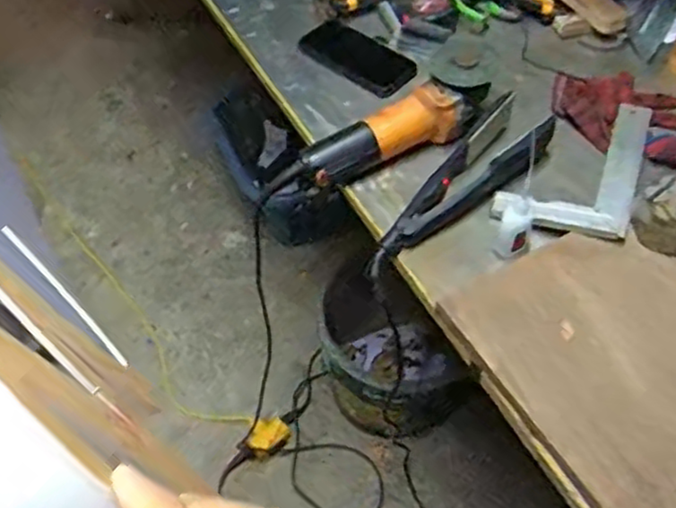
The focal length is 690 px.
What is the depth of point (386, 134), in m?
0.797
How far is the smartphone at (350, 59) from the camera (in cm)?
101.0
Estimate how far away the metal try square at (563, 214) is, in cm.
83.8
